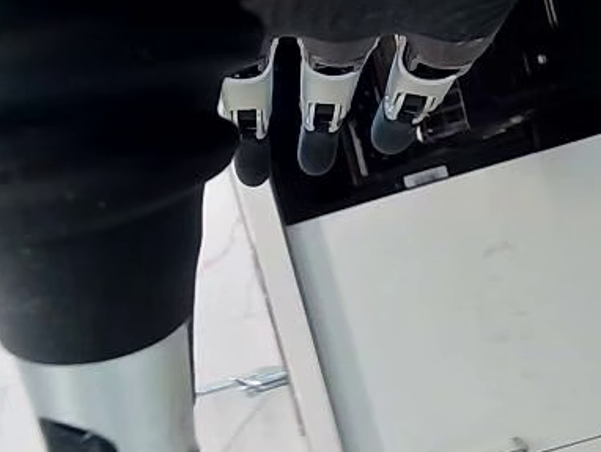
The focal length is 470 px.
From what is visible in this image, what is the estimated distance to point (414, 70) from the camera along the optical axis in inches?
5.22

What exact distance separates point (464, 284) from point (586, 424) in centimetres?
20.2

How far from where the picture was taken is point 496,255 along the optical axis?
54.0cm

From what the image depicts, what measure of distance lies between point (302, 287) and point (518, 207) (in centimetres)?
23.7

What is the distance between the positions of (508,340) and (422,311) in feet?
0.319

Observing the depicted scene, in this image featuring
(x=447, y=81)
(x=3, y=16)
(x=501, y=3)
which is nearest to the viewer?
(x=3, y=16)

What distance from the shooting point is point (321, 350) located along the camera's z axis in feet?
1.695

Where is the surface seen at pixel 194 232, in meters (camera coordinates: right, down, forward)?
(-0.015, 0.001, 0.064)

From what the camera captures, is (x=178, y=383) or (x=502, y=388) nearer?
(x=178, y=383)

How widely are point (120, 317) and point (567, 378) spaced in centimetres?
59.7

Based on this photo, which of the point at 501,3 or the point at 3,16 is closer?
the point at 3,16

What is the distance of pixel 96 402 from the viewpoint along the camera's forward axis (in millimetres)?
58

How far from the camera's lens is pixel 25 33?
4.4 centimetres

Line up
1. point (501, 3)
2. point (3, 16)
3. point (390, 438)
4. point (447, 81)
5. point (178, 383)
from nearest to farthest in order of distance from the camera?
point (3, 16)
point (178, 383)
point (501, 3)
point (447, 81)
point (390, 438)

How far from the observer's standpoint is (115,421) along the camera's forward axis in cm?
6.0

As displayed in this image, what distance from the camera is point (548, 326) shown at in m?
0.546

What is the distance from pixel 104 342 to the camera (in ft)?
0.186

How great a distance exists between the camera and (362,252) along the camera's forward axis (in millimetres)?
521

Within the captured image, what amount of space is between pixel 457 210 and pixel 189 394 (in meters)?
0.504

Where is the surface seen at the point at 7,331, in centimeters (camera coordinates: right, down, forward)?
(-3.7, 1.3, 5.5)

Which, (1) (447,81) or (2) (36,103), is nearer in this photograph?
(2) (36,103)

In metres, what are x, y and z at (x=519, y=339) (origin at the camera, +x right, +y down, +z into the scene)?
(0.229, 0.122, 0.541)

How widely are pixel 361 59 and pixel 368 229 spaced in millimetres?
394
